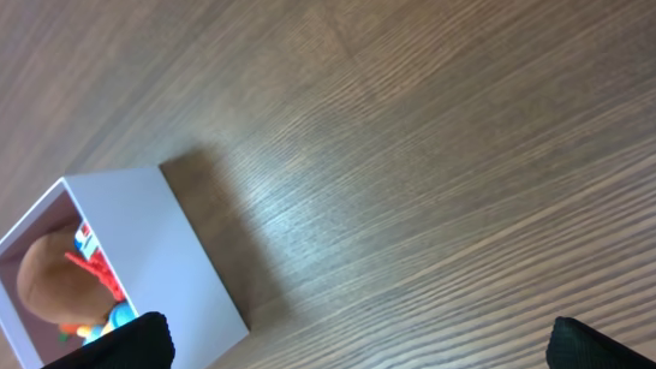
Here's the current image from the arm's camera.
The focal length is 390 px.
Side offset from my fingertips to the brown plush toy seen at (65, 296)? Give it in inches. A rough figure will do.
11 in left
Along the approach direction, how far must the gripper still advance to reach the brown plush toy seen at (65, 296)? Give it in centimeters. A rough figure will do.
21 cm
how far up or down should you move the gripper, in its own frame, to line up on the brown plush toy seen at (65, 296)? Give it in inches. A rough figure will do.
6 in down
